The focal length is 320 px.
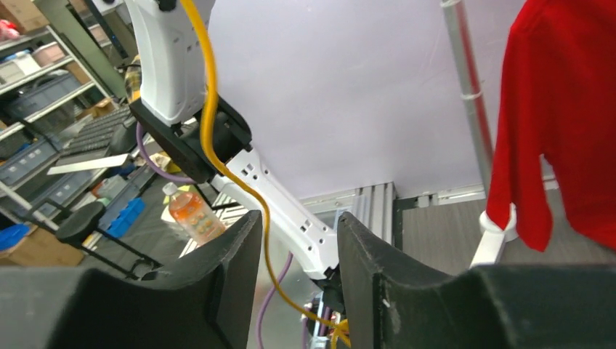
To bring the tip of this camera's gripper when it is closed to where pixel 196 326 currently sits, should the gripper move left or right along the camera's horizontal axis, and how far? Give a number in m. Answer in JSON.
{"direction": "left", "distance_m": 0.017}

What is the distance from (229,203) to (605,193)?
33.91 inches

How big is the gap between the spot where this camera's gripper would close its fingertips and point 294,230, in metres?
0.263

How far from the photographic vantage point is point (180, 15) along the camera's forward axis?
0.241m

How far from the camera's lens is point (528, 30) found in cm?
25.5

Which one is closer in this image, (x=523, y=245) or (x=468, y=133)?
(x=523, y=245)

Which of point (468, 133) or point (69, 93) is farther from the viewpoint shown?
point (69, 93)

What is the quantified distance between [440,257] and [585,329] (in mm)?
557

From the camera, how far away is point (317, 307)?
1.846ft

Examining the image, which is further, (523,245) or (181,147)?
(523,245)

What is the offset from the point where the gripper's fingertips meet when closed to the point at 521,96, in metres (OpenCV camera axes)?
(0.202, -0.093, 0.135)

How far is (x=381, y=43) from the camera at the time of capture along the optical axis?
1.770ft

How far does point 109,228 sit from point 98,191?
0.635 m

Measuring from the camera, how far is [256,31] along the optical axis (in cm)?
58.1

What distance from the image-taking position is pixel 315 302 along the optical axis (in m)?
0.568

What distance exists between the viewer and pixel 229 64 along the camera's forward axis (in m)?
0.639

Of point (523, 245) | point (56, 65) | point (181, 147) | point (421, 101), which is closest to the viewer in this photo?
point (181, 147)

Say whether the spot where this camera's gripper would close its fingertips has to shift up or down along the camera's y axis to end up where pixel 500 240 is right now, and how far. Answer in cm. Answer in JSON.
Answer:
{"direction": "down", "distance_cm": 7.8}

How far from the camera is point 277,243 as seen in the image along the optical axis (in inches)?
29.10

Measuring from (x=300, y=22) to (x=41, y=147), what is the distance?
11.768 ft

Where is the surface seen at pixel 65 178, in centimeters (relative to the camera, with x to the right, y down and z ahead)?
(-243.0, 0.1, 315.7)

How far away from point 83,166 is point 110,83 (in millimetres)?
4009

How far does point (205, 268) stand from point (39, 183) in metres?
3.905

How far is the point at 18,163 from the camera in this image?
2.860m

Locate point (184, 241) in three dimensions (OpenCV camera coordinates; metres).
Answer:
(-0.973, 0.510, 2.555)

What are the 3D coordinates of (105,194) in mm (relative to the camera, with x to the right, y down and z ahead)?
(-2193, 177, 3443)

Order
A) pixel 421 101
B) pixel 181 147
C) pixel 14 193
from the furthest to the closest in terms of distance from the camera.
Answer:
pixel 14 193
pixel 421 101
pixel 181 147
